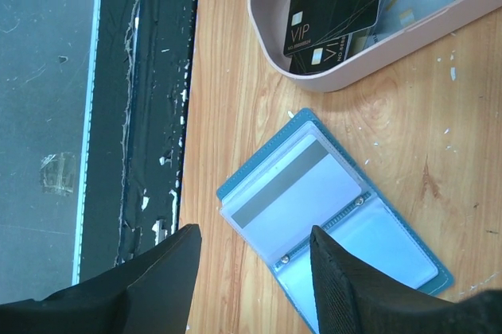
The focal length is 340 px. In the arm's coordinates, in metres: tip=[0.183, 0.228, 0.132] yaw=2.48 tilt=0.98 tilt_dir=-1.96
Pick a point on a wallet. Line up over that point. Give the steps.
Wallet: pixel (299, 187)
Going straight down, the gripper lands at: (315, 223)
Error right in the image ≈ -0.007 m
Error up in the image ≈ 0.026 m
Image right, in the arm's axes = (cos(yaw), sin(yaw)) = (cos(2.48), sin(2.48)) = (-0.789, 0.614)
Image up, in the arm's axes = (-sin(yaw), cos(yaw)) = (-0.614, -0.789)
Move = error right · image right + error up · image up = -0.007 · (-0.789, 0.614) + 0.026 · (-0.614, -0.789) = (-0.010, -0.025) m
Target = tip + move = (0.183, 0.228) + (-0.010, -0.025) = (0.173, 0.203) m
Length of the move = √((-0.010)² + (-0.025)²) = 0.027 m
Lined up before moving (within 0.02 m)? 0.027 ≥ 0.02, so no
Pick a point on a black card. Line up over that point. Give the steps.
Black card: pixel (323, 20)
Going straight down, the gripper lands at: (315, 223)
Error right in the image ≈ 0.013 m
Error up in the image ≈ 0.142 m
Image right, in the arm's axes = (cos(yaw), sin(yaw)) = (cos(2.48), sin(2.48)) = (-0.789, 0.614)
Image up, in the arm's axes = (-sin(yaw), cos(yaw)) = (-0.614, -0.789)
Move = error right · image right + error up · image up = 0.013 · (-0.789, 0.614) + 0.142 · (-0.614, -0.789) = (-0.097, -0.104) m
Target = tip + move = (0.183, 0.228) + (-0.097, -0.104) = (0.086, 0.124) m
Length of the move = √((-0.097)² + (-0.104)²) = 0.142 m
Lined up before moving (within 0.02 m)? 0.142 ≥ 0.02, so no
